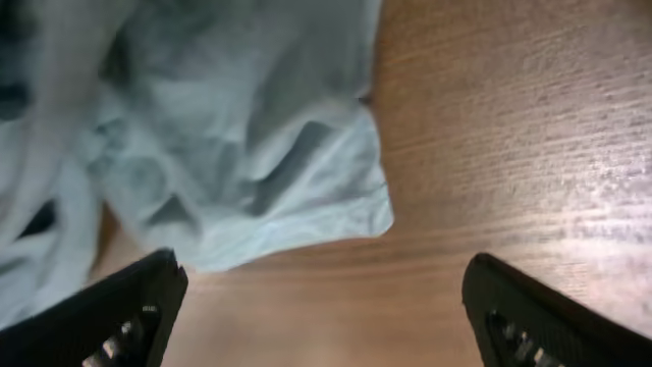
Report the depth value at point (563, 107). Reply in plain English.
It's roughly 11.9cm from the lens.
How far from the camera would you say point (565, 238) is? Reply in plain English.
14.3cm, roughly.
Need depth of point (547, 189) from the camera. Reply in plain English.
Maybe 13.4cm.
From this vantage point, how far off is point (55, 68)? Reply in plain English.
Looks like 11.2cm.
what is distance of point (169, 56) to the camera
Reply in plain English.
Somewhere near 12.6cm.
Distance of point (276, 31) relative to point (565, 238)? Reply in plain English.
I'd say 14.8cm.
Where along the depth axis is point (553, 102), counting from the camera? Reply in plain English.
About 11.9cm from the camera.
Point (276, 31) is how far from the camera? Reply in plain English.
12.1cm.
